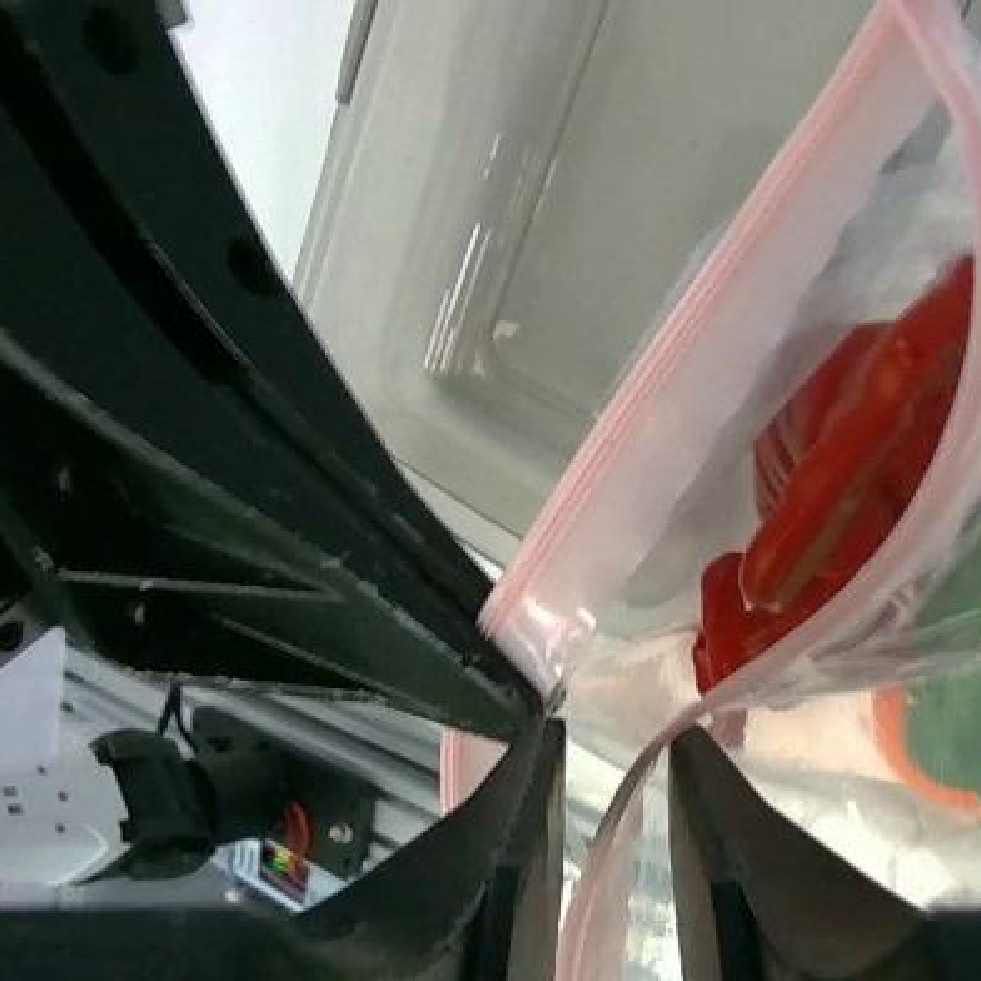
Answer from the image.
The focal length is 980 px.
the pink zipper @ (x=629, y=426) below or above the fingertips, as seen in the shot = above
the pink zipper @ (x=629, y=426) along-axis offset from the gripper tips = 4 centimeters
